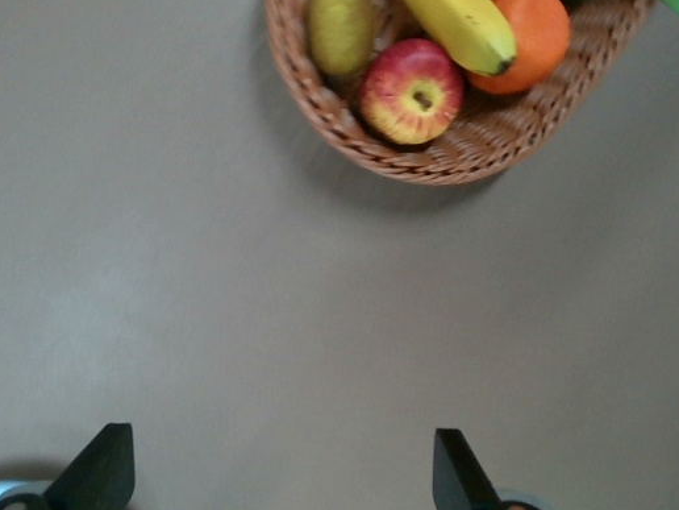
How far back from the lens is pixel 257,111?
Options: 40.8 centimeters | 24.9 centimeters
40.8 centimeters
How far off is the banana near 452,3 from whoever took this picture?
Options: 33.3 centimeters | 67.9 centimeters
33.3 centimeters
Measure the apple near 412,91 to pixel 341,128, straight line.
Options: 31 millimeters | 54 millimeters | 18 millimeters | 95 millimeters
54 millimeters
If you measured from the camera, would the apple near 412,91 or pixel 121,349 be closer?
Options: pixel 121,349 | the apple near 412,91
the apple near 412,91
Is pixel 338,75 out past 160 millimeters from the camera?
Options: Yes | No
Yes
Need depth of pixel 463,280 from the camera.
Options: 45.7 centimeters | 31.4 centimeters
45.7 centimeters
